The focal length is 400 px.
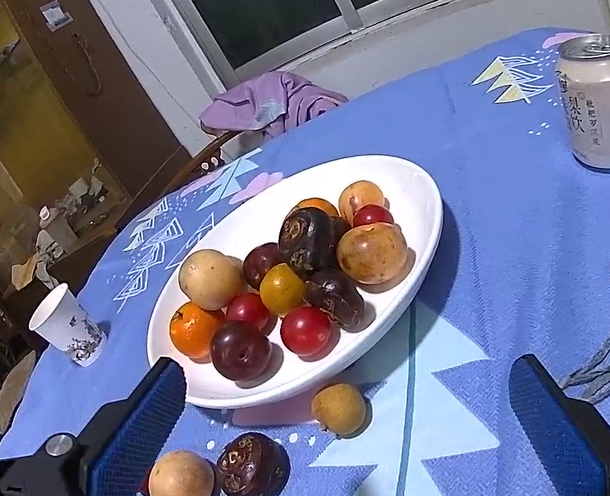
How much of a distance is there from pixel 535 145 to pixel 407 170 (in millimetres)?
119

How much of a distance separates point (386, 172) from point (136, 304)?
1.117 ft

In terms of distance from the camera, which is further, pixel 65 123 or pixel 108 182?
pixel 108 182

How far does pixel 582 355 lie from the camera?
15.8 centimetres

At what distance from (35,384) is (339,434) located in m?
0.49

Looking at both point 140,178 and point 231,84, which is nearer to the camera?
point 140,178

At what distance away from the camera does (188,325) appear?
28.5cm

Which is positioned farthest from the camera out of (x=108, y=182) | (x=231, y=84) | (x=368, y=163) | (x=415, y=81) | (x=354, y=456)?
(x=231, y=84)

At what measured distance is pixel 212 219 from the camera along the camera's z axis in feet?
1.74

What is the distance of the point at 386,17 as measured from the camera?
1.25m

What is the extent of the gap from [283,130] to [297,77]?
0.16 metres

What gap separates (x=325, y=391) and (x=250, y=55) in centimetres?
152.9

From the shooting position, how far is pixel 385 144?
1.432 ft

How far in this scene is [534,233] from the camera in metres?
0.23

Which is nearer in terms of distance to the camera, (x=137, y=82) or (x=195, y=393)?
(x=195, y=393)

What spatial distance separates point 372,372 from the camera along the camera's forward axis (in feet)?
0.75

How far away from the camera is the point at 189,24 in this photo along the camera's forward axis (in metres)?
1.36

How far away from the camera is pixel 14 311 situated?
1542 millimetres

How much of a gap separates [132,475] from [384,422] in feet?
0.50

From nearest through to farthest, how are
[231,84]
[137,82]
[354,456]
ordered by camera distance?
[354,456] → [137,82] → [231,84]

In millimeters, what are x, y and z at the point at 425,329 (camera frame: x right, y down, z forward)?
(71, 49, 230)

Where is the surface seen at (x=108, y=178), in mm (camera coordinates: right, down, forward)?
(-674, -233, 1250)

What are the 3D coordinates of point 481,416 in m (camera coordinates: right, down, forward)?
(0.083, 0.082, 0.169)
